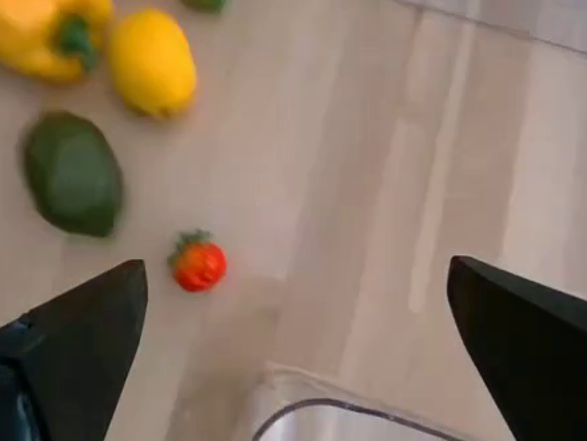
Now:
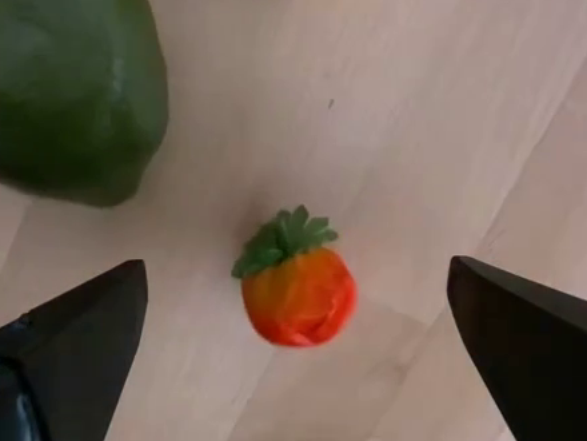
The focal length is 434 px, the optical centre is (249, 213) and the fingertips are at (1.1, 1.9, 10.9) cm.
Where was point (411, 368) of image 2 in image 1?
[281, 308]
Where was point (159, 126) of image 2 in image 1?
[119, 199]
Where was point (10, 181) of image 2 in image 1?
[62, 223]
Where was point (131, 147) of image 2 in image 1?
[110, 209]
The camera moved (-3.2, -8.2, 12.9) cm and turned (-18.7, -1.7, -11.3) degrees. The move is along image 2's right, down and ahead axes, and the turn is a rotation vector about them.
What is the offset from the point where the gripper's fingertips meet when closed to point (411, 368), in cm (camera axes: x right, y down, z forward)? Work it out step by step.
In image 1: (281, 308)
Lens distortion: small
Corrected for the turn = (281, 308) rotated by (18.7, 1.7, 11.3) degrees = (288, 171)
Disparity in y = 171 − 368 = -197 px
Pixels from centre = 171 − 213 = -42 px
Depth = (focal length × move down − pixels from centre × move ahead) / disparity = (434 × (-8.2) − (-42) × 12.9) / (-197) = (-3558.8 − (-541.8)) / (-197) = -3017 / (-197) = 15.3 cm
Right of the camera = (x − centre x) × depth / focal length = (411 − 249) × 15.3 / 434 = 5.7 cm
Down from the camera = (y − centre y) × depth / focal length = (368 − 213) × 15.3 / 434 = 5.5 cm
Offset = (right, down, depth) − fingertips = (5.7, 5.5, 15.3) − (1.1, 1.9, 10.9) = (4.6, 3.6, 4.4) cm
Would the fingertips close on that exact spot? no
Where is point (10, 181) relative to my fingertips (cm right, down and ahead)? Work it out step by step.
In image 1: (62, 223)
Lens distortion: small
Corrected for the turn = (62, 223) rotated by (18.7, 1.7, 11.3) degrees = (82, 40)
Disparity in y = 40 − 181 = -141 px
Pixels from centre = 40 − 213 = -173 px
Depth = (focal length × move down − pixels from centre × move ahead) / disparity = (434 × (-8.2) − (-173) × 12.9) / (-141) = (-3558.8 − (-2231.7)) / (-141) = -1327.1 / (-141) = 9.4 cm
Right of the camera = (x − centre x) × depth / focal length = (10 − 249) × 9.4 / 434 = -5.2 cm
Down from the camera = (y − centre y) × depth / focal length = (181 − 213) × 9.4 / 434 = -0.7 cm
Offset = (right, down, depth) − fingertips = (-5.2, -0.7, 9.4) − (1.1, 1.9, 10.9) = (-6.3, -2.6, -1.5) cm
Would the fingertips close on that exact spot? no
